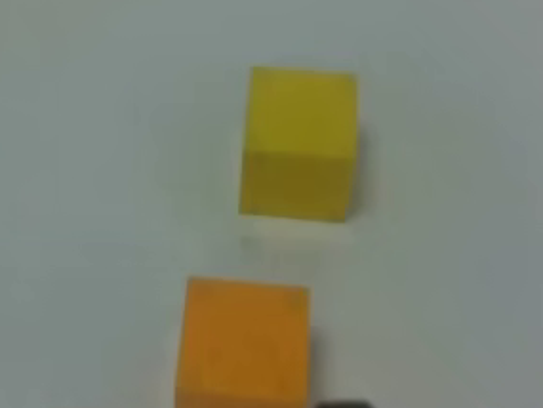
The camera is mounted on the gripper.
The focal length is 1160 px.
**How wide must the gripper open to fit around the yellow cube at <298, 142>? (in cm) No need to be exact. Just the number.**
4

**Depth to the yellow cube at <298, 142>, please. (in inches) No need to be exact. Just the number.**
16

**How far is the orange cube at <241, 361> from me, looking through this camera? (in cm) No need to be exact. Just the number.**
36

